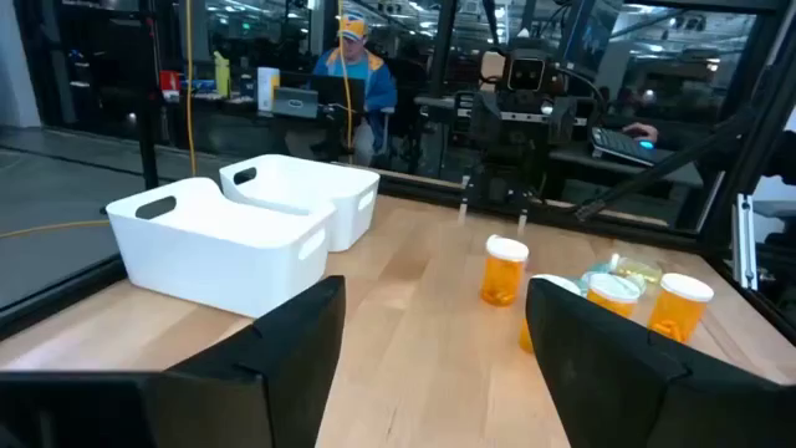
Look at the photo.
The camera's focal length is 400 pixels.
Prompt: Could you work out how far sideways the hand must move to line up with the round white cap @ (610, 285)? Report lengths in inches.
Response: right by 7.4 inches

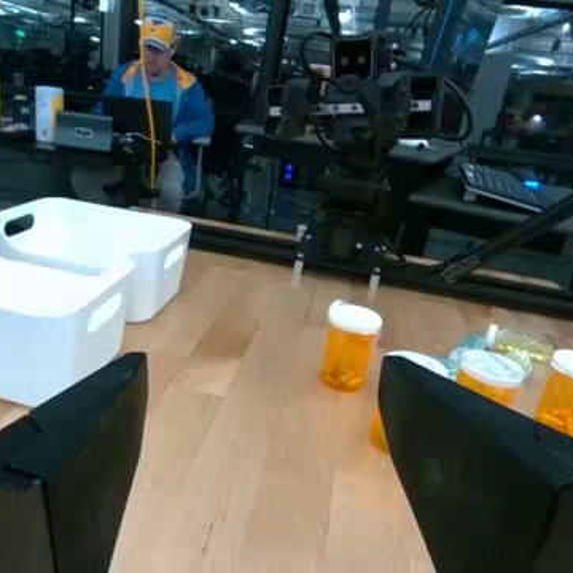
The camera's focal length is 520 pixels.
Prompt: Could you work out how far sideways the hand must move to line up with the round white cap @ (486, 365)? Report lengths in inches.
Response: right by 7.4 inches

